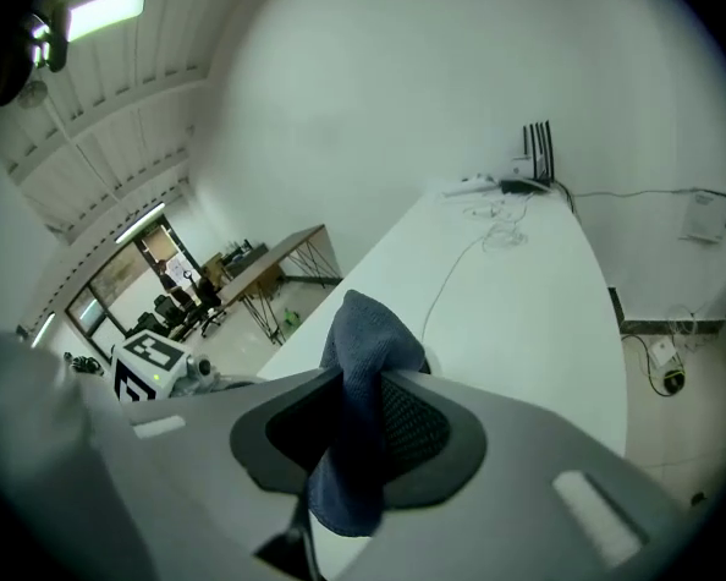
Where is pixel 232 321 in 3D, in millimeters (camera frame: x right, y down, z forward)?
(-2086, 512, 2625)

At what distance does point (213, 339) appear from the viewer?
2454mm

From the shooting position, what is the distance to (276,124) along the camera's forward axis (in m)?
0.970

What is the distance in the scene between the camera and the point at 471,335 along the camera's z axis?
0.251m

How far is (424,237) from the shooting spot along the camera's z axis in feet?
1.713

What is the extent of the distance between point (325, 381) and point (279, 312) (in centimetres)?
235.2

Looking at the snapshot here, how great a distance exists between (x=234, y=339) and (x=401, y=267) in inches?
103.12

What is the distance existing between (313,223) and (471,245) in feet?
4.653

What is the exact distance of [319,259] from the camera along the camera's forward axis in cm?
190.1

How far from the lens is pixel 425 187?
2.862 feet

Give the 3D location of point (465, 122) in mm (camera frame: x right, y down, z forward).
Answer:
(435, -706, 550)

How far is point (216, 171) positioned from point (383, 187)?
7.491 ft

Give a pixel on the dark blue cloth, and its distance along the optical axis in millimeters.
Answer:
(361, 376), 98 millimeters

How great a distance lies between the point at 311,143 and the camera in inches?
39.02

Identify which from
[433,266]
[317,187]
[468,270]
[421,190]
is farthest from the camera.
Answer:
[317,187]

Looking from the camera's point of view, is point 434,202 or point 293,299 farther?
point 293,299

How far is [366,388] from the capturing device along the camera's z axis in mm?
97

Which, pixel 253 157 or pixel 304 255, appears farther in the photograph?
pixel 304 255

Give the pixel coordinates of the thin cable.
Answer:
(440, 292)
